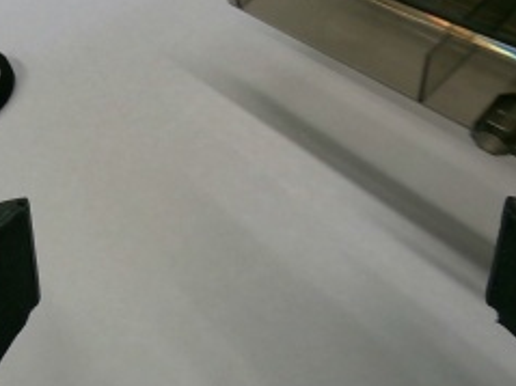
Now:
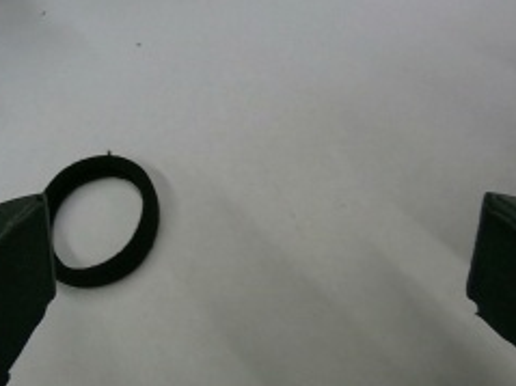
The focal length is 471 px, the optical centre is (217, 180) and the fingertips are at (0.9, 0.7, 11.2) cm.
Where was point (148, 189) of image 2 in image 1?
[5, 66]
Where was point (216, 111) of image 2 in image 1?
[63, 20]
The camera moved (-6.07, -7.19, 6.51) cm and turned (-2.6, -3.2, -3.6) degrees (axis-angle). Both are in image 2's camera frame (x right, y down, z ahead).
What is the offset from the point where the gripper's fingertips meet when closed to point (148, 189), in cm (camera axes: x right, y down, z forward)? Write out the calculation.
Same point in image 1: (5, 66)
Lens distortion: small
Without the rotation = (5, 66) rotated by (2.6, 3.2, 3.6) degrees = (42, 34)
Shift in y = 34 - 189 = -155 px
Pixels from centre = 34 - 180 = -146 px
Depth = (focal length * move down - pixels from centre * move ahead) / shift = (471 * (-7.19) - (-146) * 6.51) / (-155) = (-3386.49 - (-950.46)) / (-155) = -2436.03 / (-155) = 15.7 cm
Right of the camera = (x - centre x) * depth / focal length = (148 - 217) * 15.7 / 471 = -2.3 cm
Down from the camera = (y - centre y) * depth / focal length = (189 - 180) * 15.7 / 471 = 0.3 cm
Offset = (right, down, depth) - fingertips = (-2.3, 0.3, 15.7) - (0.9, 0.7, 11.2) = (-3.2, -0.4, 4.5) cm
Would the fingertips close on that exact spot? no
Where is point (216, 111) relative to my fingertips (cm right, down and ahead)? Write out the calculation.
Same point in image 1: (63, 20)
Lens distortion: small
Without the rotation = (63, 20) rotated by (2.6, 3.2, 3.6) degrees = (100, -10)
Shift in y = -10 - 111 = -121 px
Pixels from centre = -10 - 180 = -190 px
Depth = (focal length * move down - pixels from centre * move ahead) / shift = (471 * (-7.19) - (-190) * 6.51) / (-121) = (-3386.49 - (-1236.9)) / (-121) = -2149.59 / (-121) = 17.8 cm
Right of the camera = (x - centre x) * depth / focal length = (216 - 217) * 17.8 / 471 = 0.0 cm
Down from the camera = (y - centre y) * depth / focal length = (111 - 180) * 17.8 / 471 = -2.6 cm
Offset = (right, down, depth) - fingertips = (0.0, -2.6, 17.8) - (0.9, 0.7, 11.2) = (-0.9, -3.3, 6.6) cm
Would the fingertips close on that exact spot? no
